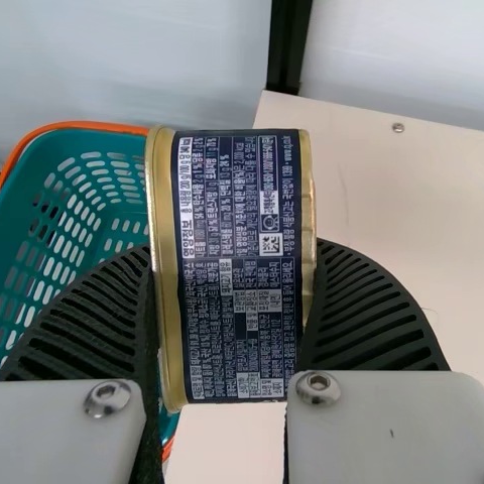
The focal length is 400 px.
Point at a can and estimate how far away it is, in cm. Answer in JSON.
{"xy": [231, 197], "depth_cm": 11.1}
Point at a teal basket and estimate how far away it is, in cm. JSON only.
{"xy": [70, 209], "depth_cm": 58.0}
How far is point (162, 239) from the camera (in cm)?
11.2
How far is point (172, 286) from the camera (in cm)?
11.4
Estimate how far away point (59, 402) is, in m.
0.064
